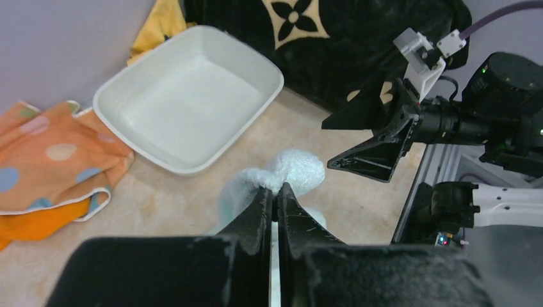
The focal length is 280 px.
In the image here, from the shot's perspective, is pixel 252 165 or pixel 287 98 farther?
pixel 287 98

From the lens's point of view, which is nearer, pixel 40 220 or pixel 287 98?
pixel 40 220

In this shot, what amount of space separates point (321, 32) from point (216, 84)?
29.0cm

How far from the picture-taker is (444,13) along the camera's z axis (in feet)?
1.678

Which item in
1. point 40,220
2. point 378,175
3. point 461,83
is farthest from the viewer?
point 461,83

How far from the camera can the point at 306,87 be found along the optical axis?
665 mm

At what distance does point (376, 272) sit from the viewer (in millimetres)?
31

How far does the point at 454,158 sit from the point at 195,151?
671 mm

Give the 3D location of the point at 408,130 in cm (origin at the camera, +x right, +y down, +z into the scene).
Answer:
(14.4, -2.5, 29.8)

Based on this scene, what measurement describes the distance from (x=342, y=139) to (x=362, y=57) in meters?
0.214

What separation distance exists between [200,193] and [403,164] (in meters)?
0.499

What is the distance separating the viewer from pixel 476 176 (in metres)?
0.732

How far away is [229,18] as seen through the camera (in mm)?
621

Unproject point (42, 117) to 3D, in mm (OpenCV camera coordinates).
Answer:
(-444, -69, 520)

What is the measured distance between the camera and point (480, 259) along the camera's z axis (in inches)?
23.37

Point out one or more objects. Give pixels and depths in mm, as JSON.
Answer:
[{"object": "plain orange towel", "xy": [38, 220], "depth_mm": 450}]

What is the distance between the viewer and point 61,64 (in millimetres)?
527

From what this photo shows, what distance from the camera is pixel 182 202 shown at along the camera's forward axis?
1.783 feet
